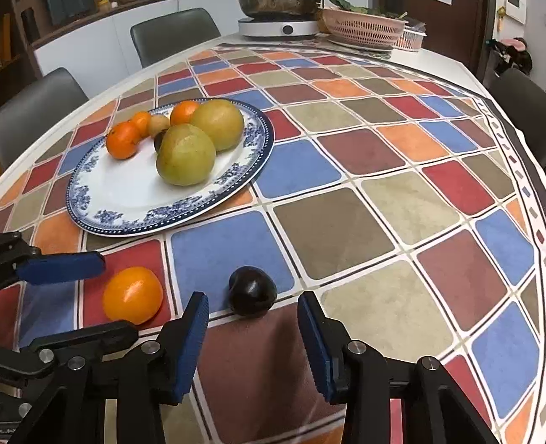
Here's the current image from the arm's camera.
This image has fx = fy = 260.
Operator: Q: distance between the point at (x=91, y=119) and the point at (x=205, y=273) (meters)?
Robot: 0.394 meters
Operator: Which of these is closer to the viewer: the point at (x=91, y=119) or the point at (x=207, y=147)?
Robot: the point at (x=207, y=147)
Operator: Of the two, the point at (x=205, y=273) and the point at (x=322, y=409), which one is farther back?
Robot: the point at (x=205, y=273)
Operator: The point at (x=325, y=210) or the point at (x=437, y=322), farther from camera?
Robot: the point at (x=325, y=210)
